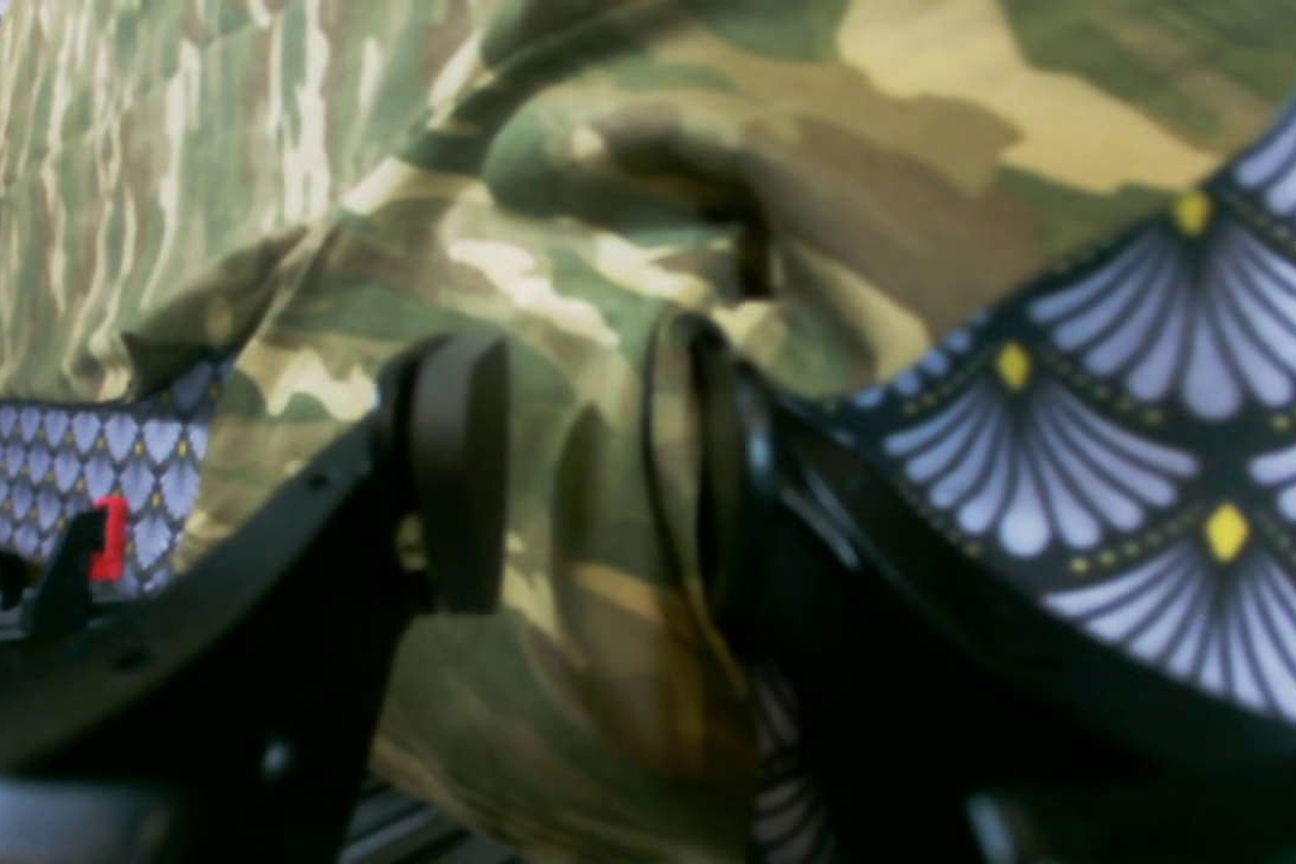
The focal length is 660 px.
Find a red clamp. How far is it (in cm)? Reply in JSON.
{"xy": [108, 559], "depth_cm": 26.5}
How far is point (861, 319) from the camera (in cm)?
9.3
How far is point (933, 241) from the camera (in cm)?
9.5
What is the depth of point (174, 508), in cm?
24.8
